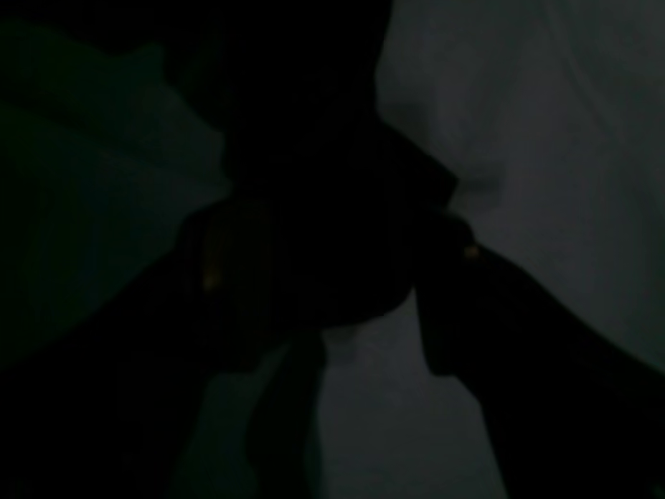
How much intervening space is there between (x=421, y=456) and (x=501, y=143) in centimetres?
14.2

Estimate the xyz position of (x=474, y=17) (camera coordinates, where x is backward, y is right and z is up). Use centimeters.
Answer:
(-19.0, 6.9, 11.2)

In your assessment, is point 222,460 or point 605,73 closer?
point 222,460

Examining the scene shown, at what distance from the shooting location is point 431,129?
17.7 centimetres

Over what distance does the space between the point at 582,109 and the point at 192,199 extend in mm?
190

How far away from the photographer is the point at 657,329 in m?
0.182

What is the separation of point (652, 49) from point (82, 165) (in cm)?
28.4

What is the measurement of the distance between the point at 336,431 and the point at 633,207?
178 mm

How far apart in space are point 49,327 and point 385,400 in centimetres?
12.8

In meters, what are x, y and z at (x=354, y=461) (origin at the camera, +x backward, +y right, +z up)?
(-0.153, 0.009, -0.083)

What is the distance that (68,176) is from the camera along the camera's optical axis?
0.150 m

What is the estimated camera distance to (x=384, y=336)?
0.160m

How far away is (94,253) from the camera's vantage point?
0.148m

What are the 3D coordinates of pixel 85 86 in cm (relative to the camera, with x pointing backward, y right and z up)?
(-15.6, -9.7, 6.4)

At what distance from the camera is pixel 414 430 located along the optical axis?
0.159 meters

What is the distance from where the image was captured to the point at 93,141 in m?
0.153

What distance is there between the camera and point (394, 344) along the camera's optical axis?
0.531 feet

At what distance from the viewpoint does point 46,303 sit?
14.2cm
